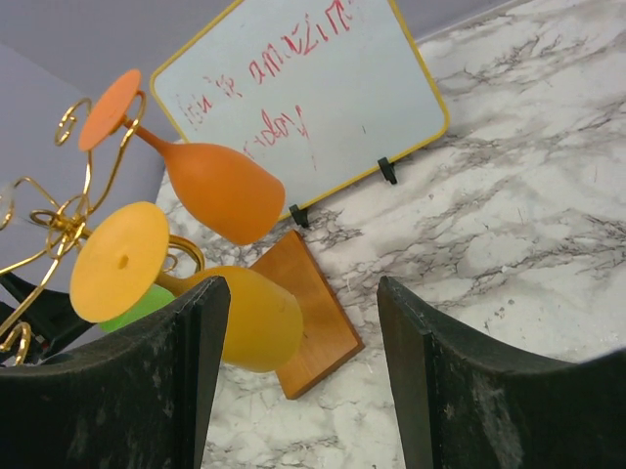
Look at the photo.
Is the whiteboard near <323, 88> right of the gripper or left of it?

right

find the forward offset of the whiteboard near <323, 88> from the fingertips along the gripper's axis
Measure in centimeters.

39.5

